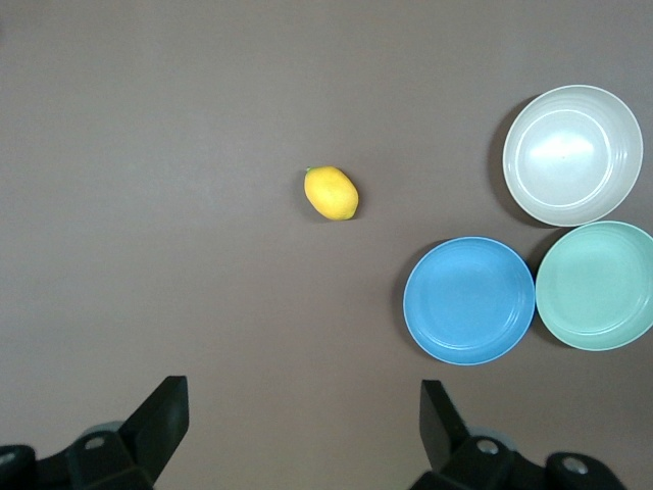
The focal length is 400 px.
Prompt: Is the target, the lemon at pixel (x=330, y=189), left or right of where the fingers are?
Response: Right.

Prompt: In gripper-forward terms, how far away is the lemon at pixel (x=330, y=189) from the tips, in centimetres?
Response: 38.3 centimetres.

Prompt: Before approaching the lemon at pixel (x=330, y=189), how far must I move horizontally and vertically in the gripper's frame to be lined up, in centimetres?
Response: 1.0 centimetres right, 11.0 centimetres up.

